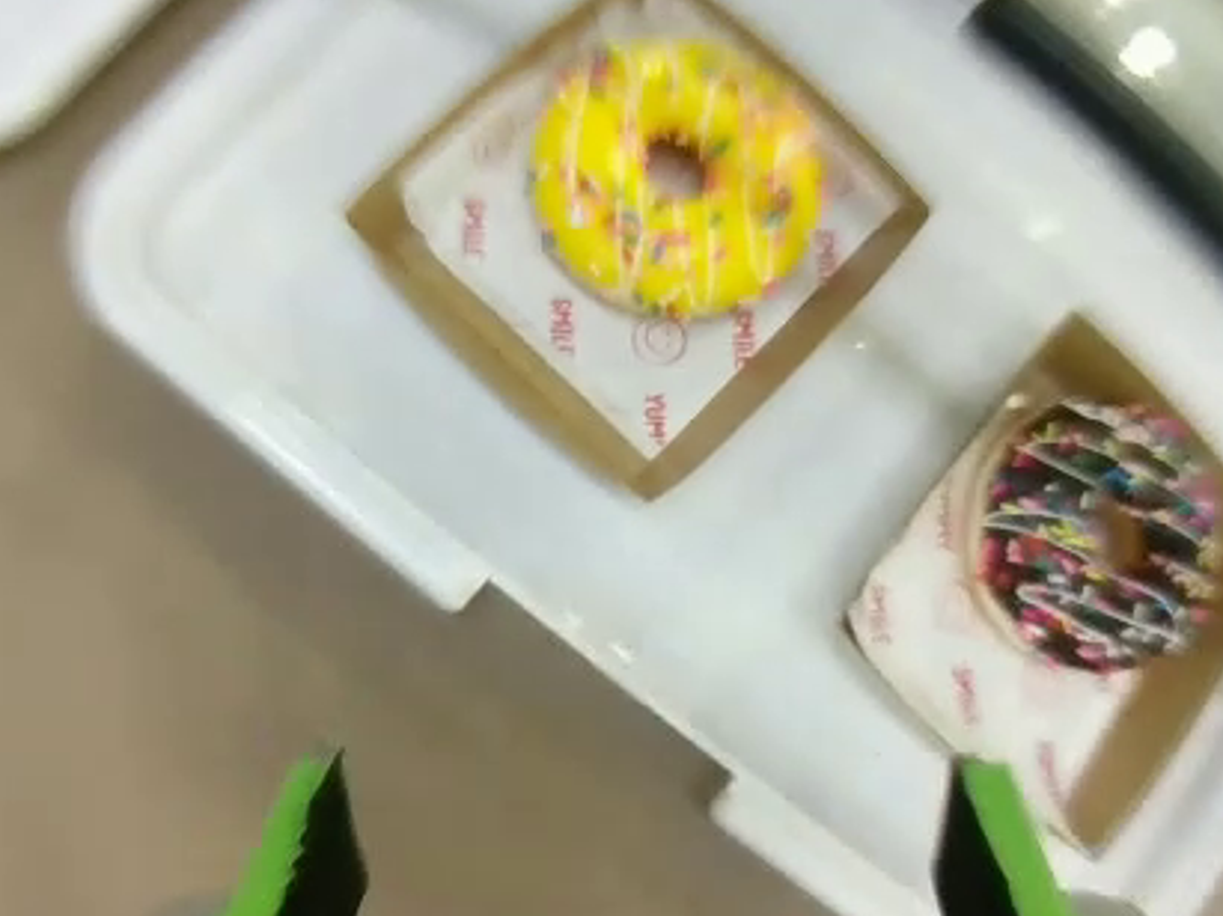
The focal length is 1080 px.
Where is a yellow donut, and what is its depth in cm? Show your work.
Pixel: (685, 257)
Edges: (534, 178), (819, 178)
Apparent size = 819 - 534 = 285 px
True size: about 9.1 cm
Depth = focal length * true size / apparent size = 1080 * 9.1 / 285 = 34.5 cm
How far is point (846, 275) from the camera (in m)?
0.344
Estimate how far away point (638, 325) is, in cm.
35.0
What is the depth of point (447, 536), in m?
0.319
